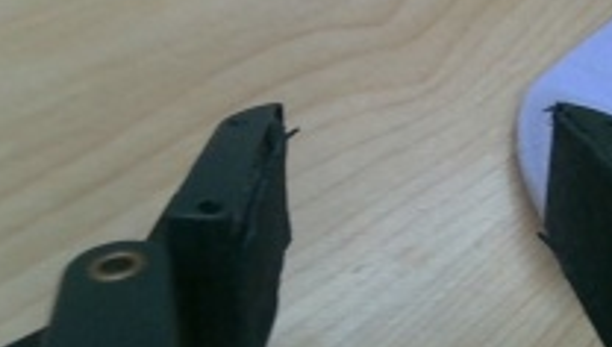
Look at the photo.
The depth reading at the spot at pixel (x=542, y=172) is 169 millimeters.
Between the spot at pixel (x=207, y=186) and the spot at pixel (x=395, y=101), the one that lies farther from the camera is the spot at pixel (x=395, y=101).
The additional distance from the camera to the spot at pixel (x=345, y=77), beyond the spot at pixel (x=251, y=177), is 105 millimeters.
